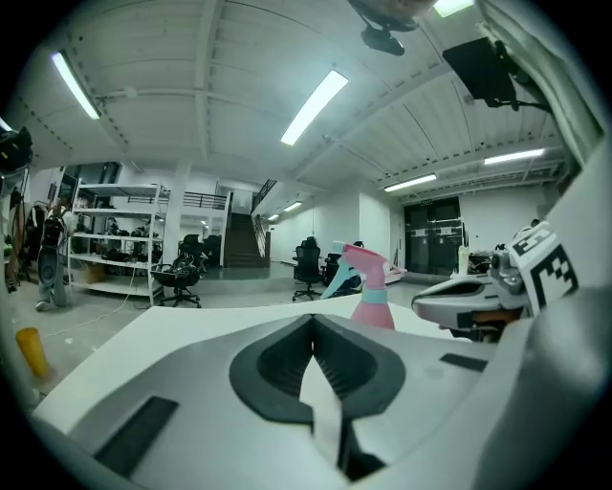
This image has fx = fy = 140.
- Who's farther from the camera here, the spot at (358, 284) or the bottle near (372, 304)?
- the spot at (358, 284)
